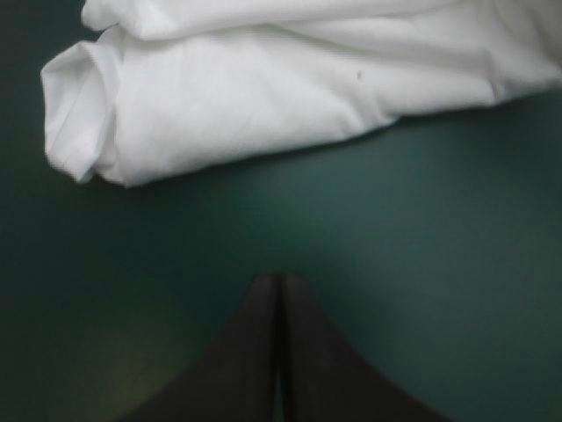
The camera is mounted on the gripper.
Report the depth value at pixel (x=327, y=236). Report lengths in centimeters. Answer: 24.7 cm
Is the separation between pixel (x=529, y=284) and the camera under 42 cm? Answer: yep
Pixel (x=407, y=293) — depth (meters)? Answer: 0.237 m
